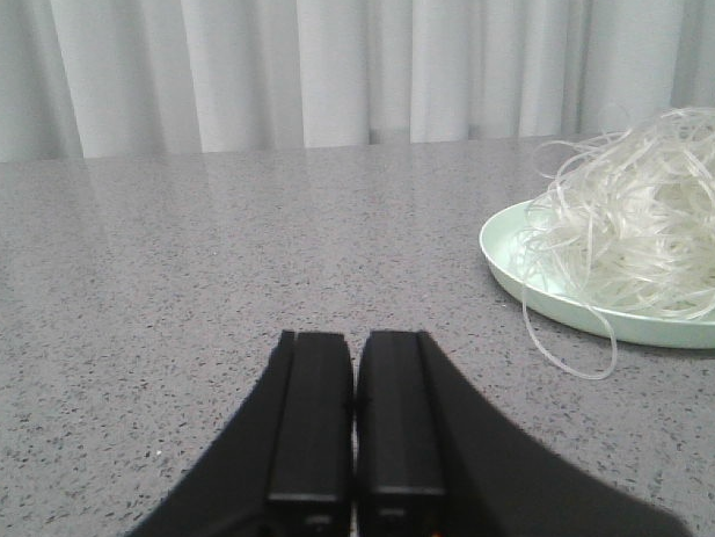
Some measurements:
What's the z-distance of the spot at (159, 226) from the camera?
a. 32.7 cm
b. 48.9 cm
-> b. 48.9 cm
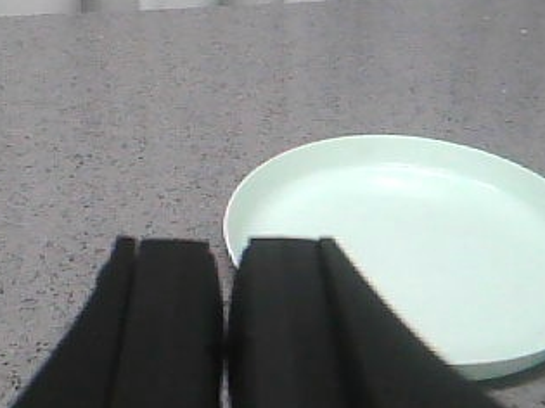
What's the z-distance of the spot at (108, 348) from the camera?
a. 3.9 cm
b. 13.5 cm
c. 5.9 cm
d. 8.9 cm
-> d. 8.9 cm
